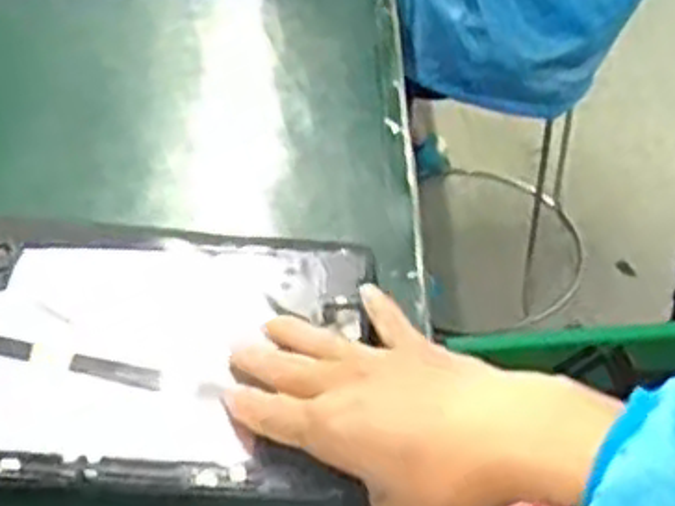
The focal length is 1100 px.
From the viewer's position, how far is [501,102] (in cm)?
117.3

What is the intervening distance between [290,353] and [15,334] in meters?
0.135

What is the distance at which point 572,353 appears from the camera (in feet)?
2.450

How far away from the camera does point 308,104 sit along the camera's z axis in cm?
70.6

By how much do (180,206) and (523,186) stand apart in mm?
1021

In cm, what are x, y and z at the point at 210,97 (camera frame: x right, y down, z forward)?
(-8.3, -10.2, 71.9)

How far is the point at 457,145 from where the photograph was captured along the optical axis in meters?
1.664

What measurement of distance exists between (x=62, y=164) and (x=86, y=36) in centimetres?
13.5

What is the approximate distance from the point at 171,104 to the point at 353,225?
163 mm

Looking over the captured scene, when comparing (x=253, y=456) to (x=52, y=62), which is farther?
(x=52, y=62)

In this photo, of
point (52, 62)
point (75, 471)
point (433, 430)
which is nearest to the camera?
point (433, 430)

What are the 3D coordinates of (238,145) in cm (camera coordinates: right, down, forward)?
(-6.1, -6.7, 68.2)

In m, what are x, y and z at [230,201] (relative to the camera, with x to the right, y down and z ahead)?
(-0.063, -0.031, 0.650)

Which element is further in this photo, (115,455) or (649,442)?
(115,455)

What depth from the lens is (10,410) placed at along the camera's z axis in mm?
486

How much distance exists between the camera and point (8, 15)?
76.0cm

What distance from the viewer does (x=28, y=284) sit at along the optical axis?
545mm

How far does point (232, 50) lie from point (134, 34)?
0.068m

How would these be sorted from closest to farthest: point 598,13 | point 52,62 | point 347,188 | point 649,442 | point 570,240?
point 649,442 → point 347,188 → point 52,62 → point 598,13 → point 570,240

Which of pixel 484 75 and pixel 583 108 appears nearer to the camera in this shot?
pixel 484 75

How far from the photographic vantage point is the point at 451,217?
1.573 meters

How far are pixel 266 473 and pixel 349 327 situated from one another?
0.296ft

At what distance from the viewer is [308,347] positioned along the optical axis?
1.586 feet
